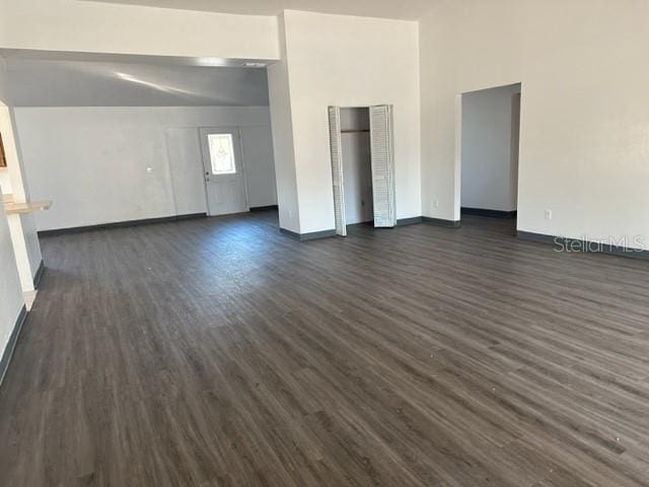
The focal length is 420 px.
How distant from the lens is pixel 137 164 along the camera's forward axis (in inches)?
363

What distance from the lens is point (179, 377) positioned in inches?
105

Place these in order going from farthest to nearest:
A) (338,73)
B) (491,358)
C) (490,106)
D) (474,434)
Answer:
(490,106) > (338,73) > (491,358) > (474,434)

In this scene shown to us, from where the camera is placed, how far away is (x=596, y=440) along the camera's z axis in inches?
74.2

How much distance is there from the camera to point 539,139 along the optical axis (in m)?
5.52

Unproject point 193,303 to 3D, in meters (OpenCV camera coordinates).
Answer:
(-1.28, 0.59, 4.05)

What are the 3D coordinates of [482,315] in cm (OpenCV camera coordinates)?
(128, 58, 337)

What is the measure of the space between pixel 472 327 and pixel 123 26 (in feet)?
17.6

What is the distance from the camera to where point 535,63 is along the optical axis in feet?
17.7

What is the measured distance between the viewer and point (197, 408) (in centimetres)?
232

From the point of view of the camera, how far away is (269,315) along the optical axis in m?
3.65

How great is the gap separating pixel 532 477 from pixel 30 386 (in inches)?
114

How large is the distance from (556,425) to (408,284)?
2324 mm

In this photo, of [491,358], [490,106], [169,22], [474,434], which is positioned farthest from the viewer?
[490,106]

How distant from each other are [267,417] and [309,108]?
5.16 meters

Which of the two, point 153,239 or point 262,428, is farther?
point 153,239

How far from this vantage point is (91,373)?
2.79 m

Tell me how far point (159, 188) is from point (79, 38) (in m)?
4.71

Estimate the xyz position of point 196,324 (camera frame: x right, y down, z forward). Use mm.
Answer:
(-1093, 687, 3543)

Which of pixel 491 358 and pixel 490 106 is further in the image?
pixel 490 106

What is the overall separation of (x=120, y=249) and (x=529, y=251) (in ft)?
20.5

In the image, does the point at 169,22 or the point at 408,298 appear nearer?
the point at 408,298

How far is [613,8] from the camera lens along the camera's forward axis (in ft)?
14.9
